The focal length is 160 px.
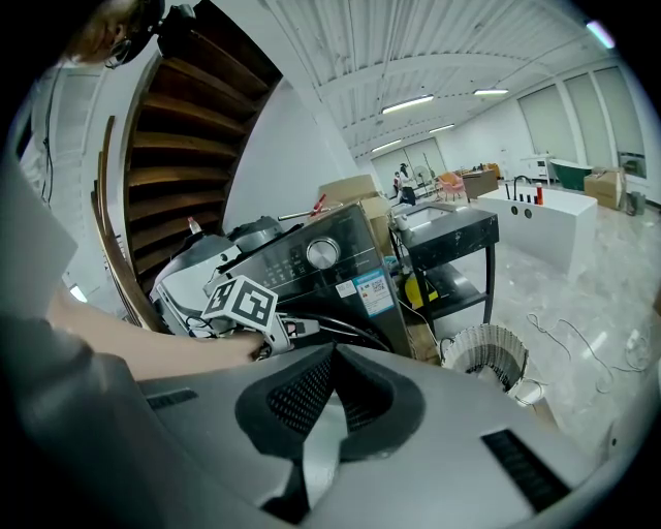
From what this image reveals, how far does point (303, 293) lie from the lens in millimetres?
378

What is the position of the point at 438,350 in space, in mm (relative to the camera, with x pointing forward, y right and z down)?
(750, 620, 494)

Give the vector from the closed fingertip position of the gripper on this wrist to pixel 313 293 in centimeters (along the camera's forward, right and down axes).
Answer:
(26.7, -4.0, 1.3)

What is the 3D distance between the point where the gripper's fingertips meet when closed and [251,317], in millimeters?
126

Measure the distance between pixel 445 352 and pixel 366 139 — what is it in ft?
20.325

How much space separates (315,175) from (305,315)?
1732 millimetres

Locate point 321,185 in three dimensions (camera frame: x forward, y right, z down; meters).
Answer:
(1.698, -0.130, -0.946)

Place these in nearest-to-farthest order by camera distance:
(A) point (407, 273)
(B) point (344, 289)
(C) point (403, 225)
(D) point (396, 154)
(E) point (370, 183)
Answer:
(B) point (344, 289)
(C) point (403, 225)
(A) point (407, 273)
(E) point (370, 183)
(D) point (396, 154)

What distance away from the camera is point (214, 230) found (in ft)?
6.311

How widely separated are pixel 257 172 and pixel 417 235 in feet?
6.059

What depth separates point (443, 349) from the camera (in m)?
0.600

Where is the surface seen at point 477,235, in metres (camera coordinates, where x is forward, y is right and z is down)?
(0.618, 0.736, -0.161)

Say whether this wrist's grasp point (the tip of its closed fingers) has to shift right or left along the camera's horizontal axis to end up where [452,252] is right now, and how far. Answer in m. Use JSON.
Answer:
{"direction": "right", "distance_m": 0.620}

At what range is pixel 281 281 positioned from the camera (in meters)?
0.374

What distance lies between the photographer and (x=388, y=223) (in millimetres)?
1207

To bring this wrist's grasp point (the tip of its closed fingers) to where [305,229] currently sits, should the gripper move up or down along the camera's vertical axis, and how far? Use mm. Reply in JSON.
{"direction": "up", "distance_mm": 129}

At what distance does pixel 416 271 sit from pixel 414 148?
666.9cm

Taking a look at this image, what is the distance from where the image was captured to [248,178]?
162.3 centimetres

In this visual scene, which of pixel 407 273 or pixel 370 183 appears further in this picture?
pixel 370 183

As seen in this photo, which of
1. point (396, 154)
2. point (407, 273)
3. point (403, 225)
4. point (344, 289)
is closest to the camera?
point (344, 289)

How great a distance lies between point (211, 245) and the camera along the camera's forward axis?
32.38 inches

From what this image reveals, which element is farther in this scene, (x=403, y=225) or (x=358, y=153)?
(x=358, y=153)

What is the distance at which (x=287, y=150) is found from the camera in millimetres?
1508

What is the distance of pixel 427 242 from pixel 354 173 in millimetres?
2036

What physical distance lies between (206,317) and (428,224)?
3.661ft

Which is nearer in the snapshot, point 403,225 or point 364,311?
point 364,311

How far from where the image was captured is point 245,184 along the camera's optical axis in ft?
5.433
